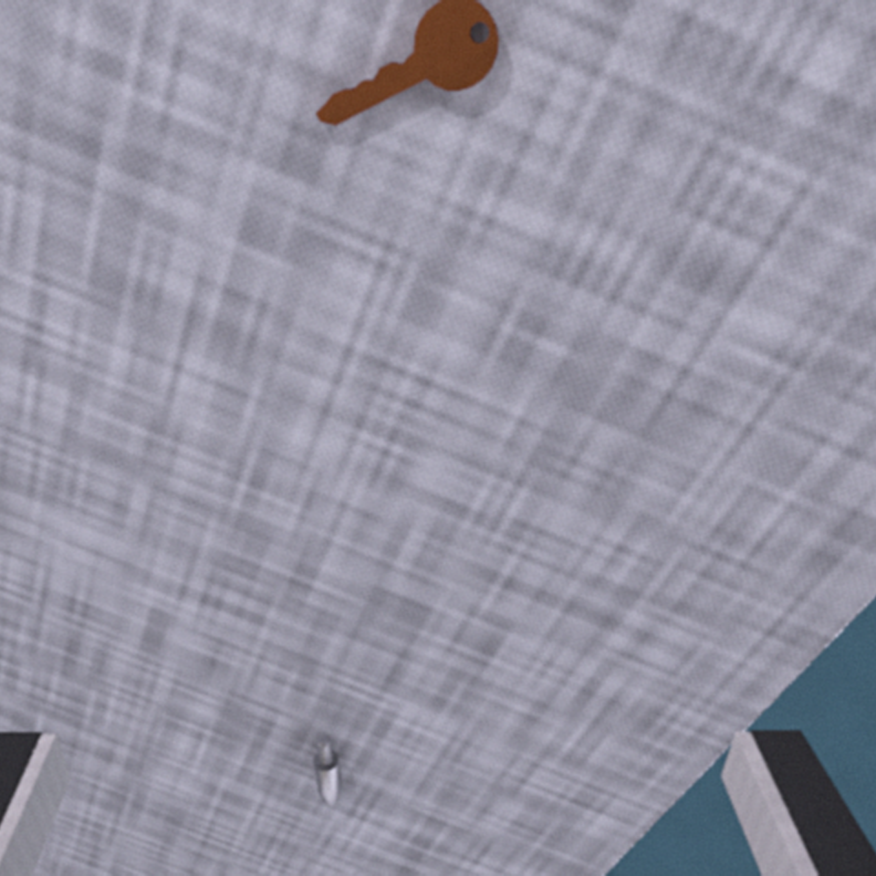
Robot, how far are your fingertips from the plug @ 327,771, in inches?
Around 6.9 in, I'd say.
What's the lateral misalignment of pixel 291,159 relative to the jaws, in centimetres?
Around 2.5 cm to the left.
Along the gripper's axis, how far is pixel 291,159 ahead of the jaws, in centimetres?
Approximately 11.6 cm.
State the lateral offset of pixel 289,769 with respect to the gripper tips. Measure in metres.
Roughly 0.038 m to the left for pixel 289,769.
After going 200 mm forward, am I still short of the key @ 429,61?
No.
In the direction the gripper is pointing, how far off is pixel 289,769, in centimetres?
It's 11.2 cm.
